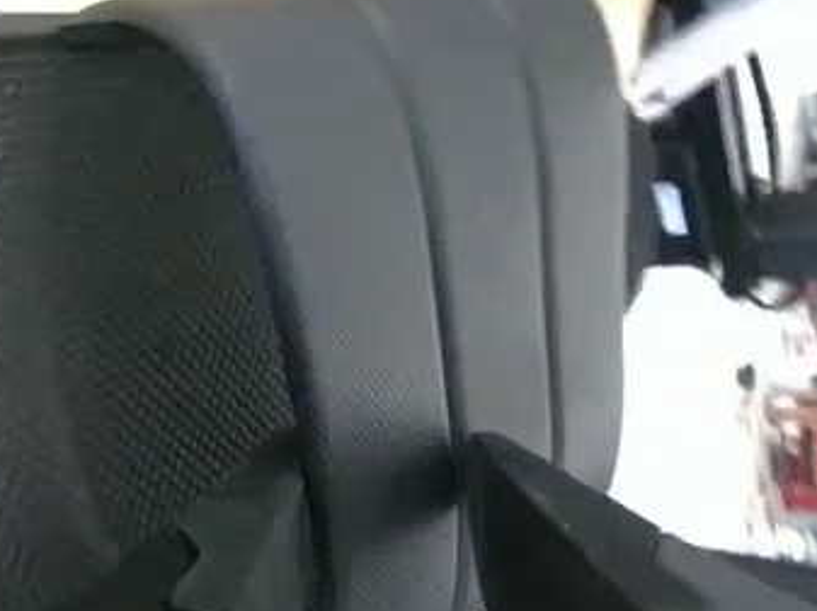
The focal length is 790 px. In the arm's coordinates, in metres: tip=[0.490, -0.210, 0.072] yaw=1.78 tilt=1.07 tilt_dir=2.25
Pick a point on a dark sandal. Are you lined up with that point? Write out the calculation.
Dark sandal: at (338, 248)
Spot straight below the gripper: (391, 464)
Offset right in the picture ~ -0.011 m
Offset up in the picture ~ 0.029 m
Picture right, in the arm's axes = (cos(yaw), sin(yaw)) = (cos(1.78), sin(1.78)) = (-0.208, 0.978)
Picture up, in the arm's axes = (-sin(yaw), cos(yaw)) = (-0.978, -0.208)
Move = offset right * picture right + offset up * picture up = -0.011 * (-0.208, 0.978) + 0.029 * (-0.978, -0.208) = (-0.026, -0.017) m
Target = tip + move = (0.490, -0.210) + (-0.026, -0.017) = (0.464, -0.227) m
Length of the move = sqrt((-0.026)**2 + (-0.017)**2) = 0.031 m
Lined up (within 0.02 m)? 0.031 >= 0.02, so no
